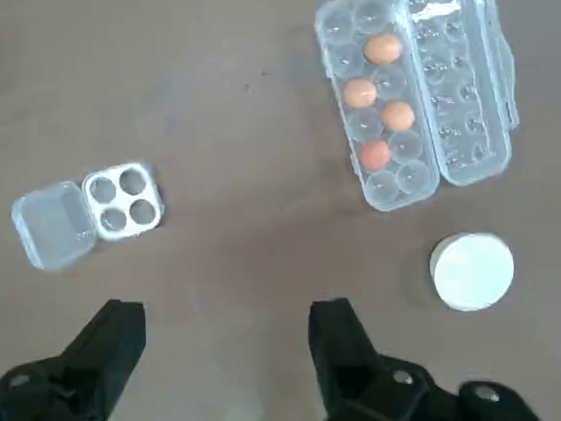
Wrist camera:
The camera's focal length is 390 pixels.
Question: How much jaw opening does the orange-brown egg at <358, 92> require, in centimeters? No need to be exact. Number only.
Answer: 4

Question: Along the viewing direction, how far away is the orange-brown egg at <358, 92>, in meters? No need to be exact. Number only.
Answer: 0.52

